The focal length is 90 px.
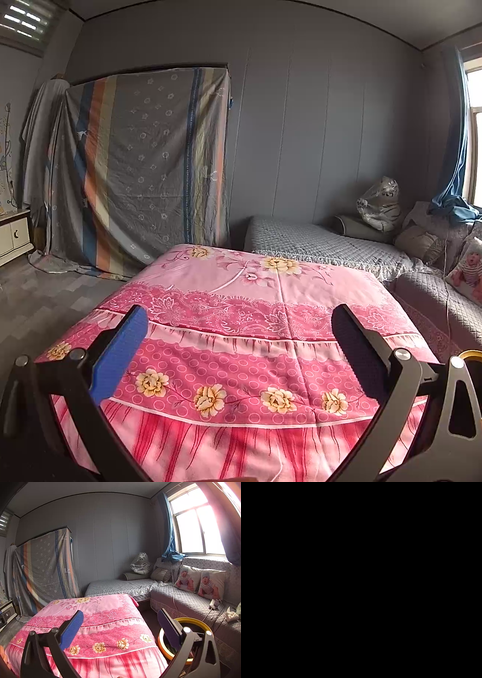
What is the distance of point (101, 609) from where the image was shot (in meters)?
0.531

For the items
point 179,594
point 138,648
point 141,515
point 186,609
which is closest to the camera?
point 138,648

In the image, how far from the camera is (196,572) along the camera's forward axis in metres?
0.956

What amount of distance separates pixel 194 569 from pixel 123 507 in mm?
2225

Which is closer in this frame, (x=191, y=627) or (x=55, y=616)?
(x=191, y=627)

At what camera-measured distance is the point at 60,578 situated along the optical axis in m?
1.377

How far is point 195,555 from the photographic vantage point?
1.376 m

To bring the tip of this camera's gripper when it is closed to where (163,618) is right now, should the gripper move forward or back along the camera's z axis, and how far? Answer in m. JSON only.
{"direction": "back", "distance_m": 0.037}

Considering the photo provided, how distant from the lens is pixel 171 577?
1504 millimetres

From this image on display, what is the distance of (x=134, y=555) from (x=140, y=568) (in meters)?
0.401

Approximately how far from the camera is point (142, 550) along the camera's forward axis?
7.283 feet

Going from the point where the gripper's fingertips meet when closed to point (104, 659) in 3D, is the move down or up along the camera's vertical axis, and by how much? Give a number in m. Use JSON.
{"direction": "down", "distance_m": 0.185}

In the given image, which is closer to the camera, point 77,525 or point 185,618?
point 185,618

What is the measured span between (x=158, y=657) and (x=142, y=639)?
96 millimetres

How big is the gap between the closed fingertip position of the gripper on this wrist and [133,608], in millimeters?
428

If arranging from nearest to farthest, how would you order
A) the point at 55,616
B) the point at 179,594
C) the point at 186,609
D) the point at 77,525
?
the point at 55,616 < the point at 186,609 < the point at 179,594 < the point at 77,525

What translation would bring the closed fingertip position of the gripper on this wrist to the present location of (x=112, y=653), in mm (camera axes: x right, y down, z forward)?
(-25, 177, 99)

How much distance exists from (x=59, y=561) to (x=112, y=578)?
123.4cm

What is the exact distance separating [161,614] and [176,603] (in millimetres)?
885

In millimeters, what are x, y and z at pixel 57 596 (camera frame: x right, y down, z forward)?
(-1157, 220, 1405)

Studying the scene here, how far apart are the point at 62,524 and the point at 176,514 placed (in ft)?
9.310

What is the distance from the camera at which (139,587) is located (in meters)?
1.388

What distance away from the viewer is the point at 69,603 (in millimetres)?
639

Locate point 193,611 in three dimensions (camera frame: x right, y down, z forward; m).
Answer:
(0.626, 0.229, 0.586)

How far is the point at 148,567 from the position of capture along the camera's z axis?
2071 millimetres

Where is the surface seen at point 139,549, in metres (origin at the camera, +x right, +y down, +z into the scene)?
(0.490, -0.899, 2.197)

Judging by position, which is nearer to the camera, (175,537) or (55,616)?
(55,616)
